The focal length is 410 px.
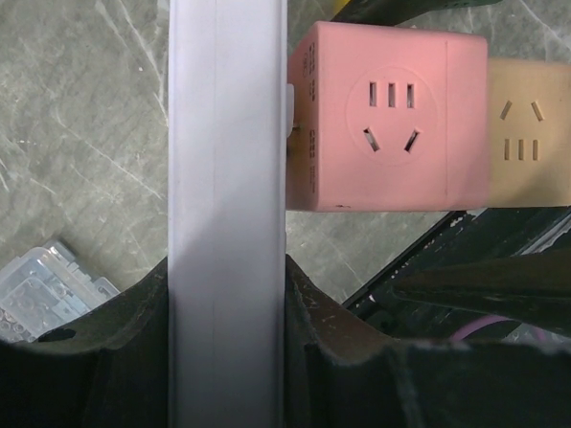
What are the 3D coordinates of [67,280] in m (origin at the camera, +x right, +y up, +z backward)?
(-0.153, -0.047, -0.279)

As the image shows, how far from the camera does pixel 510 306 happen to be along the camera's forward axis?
117mm

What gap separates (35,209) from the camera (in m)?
0.30

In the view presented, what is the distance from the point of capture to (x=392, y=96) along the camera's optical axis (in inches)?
5.08

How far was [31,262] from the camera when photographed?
26.8 centimetres

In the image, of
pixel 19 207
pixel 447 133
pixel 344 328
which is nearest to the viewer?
pixel 344 328

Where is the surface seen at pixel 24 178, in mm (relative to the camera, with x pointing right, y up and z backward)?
(-194, 26, -290)

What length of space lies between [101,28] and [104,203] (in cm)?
12.5

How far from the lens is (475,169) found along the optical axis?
0.14m

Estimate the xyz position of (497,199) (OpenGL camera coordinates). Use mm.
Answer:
(74, 5, -151)

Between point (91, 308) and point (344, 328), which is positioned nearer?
point (344, 328)

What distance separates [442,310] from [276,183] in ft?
1.02

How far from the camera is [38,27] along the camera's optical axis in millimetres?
267

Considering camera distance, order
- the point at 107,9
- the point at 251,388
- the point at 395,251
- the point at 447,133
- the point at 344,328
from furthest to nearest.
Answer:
the point at 395,251 > the point at 107,9 > the point at 447,133 > the point at 251,388 > the point at 344,328

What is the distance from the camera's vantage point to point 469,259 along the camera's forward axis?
361 mm

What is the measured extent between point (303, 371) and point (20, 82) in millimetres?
302

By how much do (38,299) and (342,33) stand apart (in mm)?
268

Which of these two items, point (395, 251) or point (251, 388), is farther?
point (395, 251)

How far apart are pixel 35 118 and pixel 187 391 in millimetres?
264

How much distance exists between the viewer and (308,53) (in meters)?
0.13

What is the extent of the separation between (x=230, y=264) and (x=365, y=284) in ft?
0.88

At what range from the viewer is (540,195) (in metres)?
0.15
